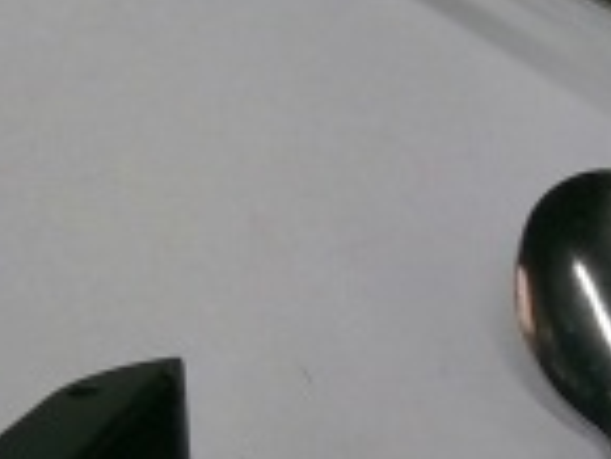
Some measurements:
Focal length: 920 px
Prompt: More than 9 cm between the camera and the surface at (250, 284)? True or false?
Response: True.

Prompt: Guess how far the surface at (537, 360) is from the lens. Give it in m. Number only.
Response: 0.158

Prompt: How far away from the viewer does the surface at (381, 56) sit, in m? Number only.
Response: 0.240

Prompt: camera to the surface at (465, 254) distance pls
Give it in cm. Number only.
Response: 18.6

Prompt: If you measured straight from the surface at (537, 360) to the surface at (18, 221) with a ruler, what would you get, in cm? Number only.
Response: 12.4

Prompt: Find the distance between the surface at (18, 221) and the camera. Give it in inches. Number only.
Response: 8.7

